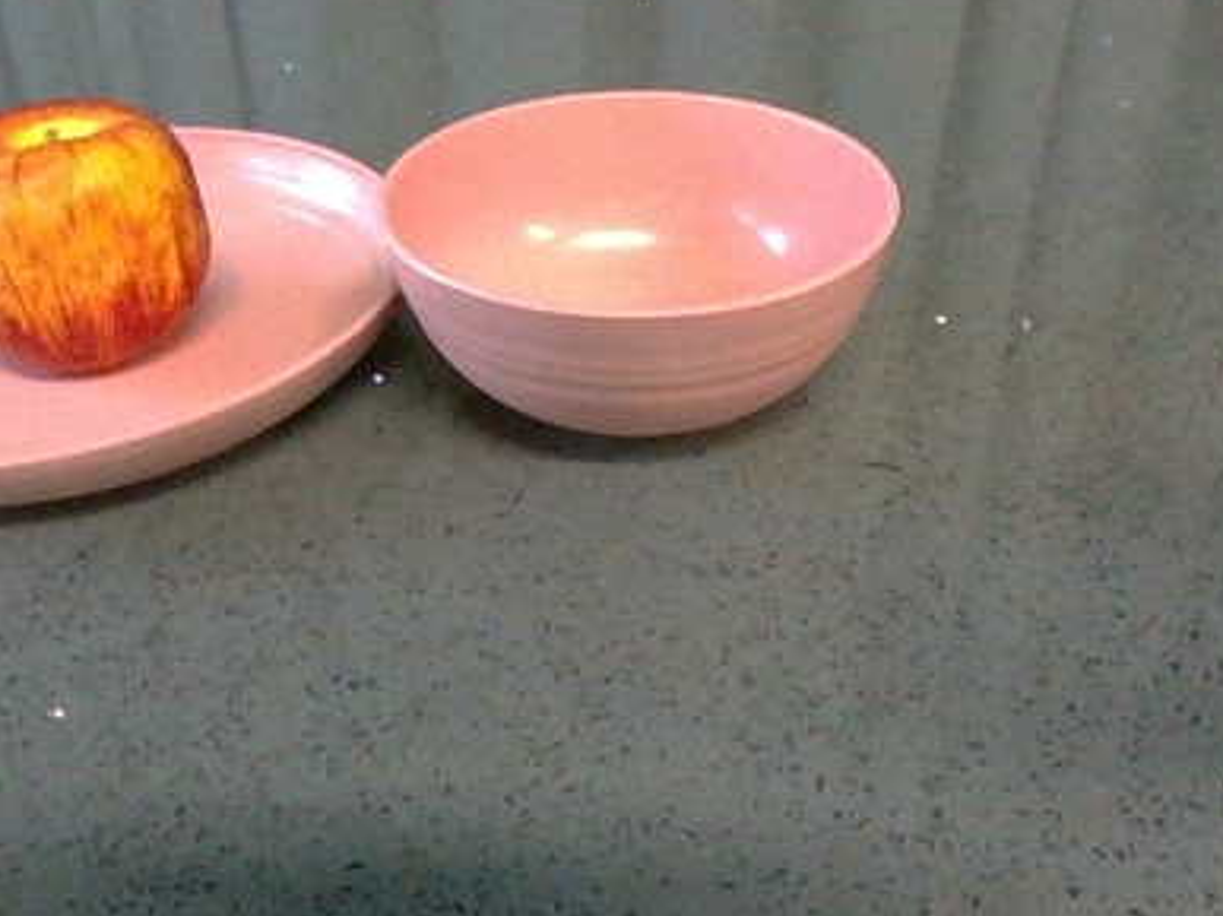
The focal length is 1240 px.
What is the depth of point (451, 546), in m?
0.293
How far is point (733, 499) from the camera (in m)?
0.308
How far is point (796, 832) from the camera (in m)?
0.227
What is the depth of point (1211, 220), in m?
0.435
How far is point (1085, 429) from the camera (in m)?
0.332
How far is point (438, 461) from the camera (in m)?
0.322
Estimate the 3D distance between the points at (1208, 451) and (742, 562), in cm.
13.4
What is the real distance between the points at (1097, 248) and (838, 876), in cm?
27.5
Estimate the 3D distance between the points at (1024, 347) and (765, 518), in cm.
11.6
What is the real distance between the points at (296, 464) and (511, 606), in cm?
7.9
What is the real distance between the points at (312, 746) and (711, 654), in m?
0.084
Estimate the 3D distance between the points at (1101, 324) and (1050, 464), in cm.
8.0
